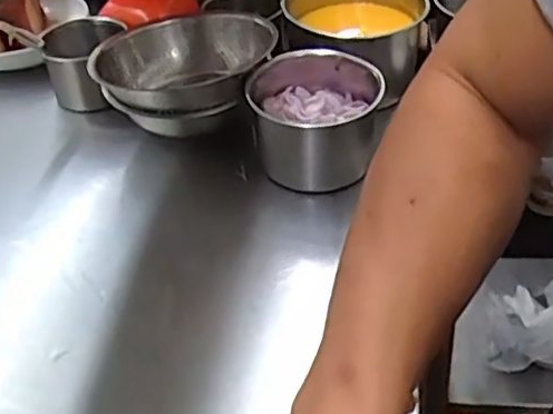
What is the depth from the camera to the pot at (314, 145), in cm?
83.2
